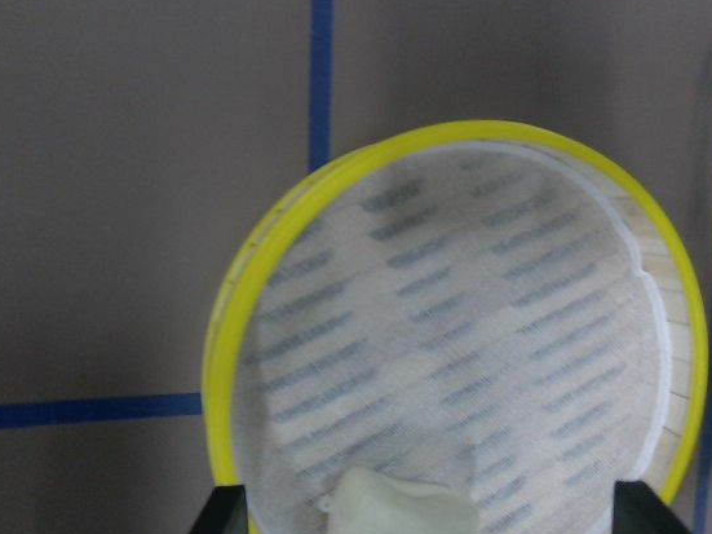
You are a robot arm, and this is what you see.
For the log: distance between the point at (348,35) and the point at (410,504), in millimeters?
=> It's about 210 mm.
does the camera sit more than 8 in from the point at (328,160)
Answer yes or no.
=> yes
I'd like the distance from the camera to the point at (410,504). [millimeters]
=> Estimated at 256 mm.
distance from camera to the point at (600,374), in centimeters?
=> The point at (600,374) sits about 29 cm away.
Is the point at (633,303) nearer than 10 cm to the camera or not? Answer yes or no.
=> no
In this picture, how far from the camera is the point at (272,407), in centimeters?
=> 26 cm, roughly.
